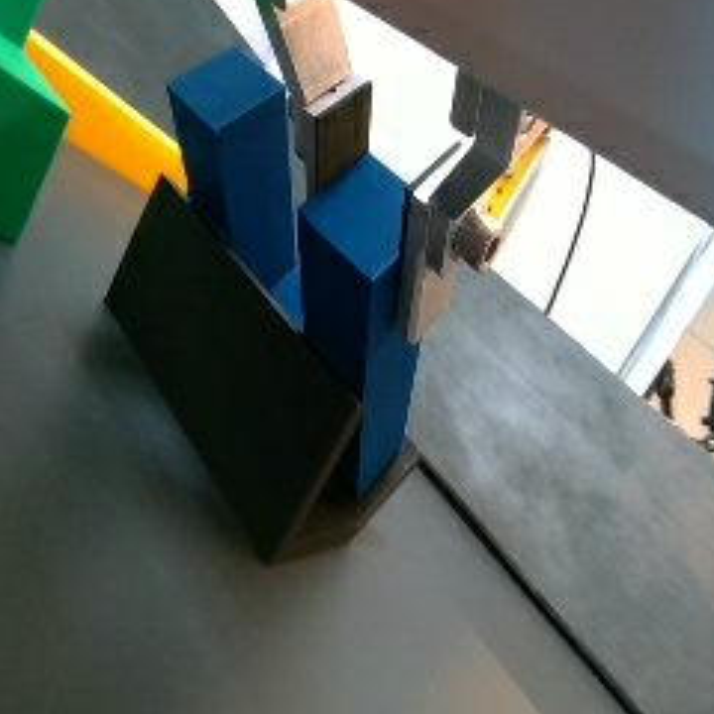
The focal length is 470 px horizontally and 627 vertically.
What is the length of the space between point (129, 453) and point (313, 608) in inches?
2.64

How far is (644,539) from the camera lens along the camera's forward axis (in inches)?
13.67

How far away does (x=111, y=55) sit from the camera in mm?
439

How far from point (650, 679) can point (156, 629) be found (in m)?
0.324

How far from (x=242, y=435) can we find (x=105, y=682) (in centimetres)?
7.6

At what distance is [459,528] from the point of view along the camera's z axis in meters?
0.326

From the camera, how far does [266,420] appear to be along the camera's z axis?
0.152m

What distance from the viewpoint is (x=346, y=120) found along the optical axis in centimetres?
13.2

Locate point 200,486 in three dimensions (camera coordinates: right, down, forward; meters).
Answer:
(-0.051, 0.032, 0.150)

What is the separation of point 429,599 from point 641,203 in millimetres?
472

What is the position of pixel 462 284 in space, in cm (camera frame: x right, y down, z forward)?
(10.7, -5.5, 47.5)

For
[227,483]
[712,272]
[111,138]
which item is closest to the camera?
[227,483]

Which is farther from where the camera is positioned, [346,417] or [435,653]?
[435,653]

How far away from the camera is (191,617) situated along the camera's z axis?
0.361 ft

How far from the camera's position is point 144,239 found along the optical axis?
0.622 feet

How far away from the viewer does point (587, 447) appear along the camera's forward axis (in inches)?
15.17

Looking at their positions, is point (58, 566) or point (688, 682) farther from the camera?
point (688, 682)

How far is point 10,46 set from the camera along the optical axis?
18.1 centimetres

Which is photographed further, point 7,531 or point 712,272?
point 712,272

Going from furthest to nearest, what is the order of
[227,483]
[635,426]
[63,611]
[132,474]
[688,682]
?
1. [635,426]
2. [688,682]
3. [227,483]
4. [132,474]
5. [63,611]

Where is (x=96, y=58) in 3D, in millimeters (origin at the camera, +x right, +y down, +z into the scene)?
(-242, -208, 424)

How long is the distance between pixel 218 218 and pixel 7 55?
0.289 feet

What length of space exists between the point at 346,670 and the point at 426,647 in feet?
0.175
